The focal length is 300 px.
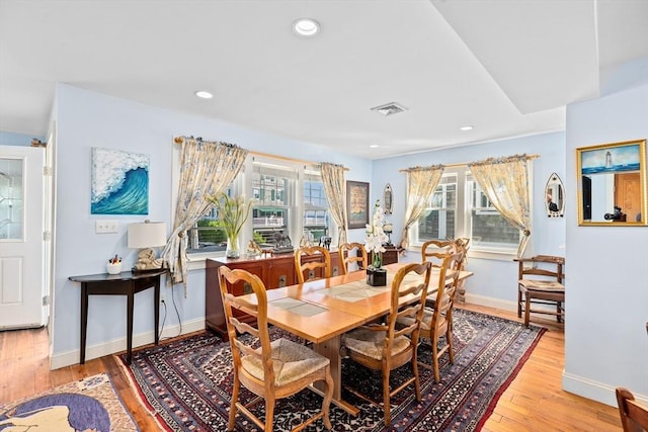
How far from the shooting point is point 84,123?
9.41 feet

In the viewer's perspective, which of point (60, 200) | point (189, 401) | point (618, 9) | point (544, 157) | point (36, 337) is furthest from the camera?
point (544, 157)

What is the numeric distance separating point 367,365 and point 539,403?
1366mm

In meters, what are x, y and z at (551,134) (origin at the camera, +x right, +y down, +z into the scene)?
(3.09, -1.11, 4.13)

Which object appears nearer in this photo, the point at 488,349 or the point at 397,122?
the point at 488,349

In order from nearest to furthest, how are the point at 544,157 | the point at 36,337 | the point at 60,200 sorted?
1. the point at 60,200
2. the point at 36,337
3. the point at 544,157

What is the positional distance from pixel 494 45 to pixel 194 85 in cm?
236

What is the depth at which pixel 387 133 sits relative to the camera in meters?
4.19

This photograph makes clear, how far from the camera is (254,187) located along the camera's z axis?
4234mm

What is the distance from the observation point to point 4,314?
357cm

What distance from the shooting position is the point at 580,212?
240 centimetres

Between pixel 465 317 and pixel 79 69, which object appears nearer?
pixel 79 69

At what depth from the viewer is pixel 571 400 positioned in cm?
232

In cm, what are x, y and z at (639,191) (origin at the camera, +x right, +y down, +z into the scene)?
(224, -17, 216)

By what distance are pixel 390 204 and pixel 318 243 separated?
1.72m

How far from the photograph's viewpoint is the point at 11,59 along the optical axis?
90.1 inches

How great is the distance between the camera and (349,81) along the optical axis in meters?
2.59

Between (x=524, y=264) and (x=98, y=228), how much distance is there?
527 centimetres

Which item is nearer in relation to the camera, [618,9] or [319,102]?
[618,9]

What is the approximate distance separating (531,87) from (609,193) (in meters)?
0.99

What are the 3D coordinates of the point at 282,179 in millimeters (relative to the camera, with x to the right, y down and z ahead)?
(-625, -556, 4633)

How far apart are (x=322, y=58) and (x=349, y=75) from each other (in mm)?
347

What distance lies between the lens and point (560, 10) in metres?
1.42
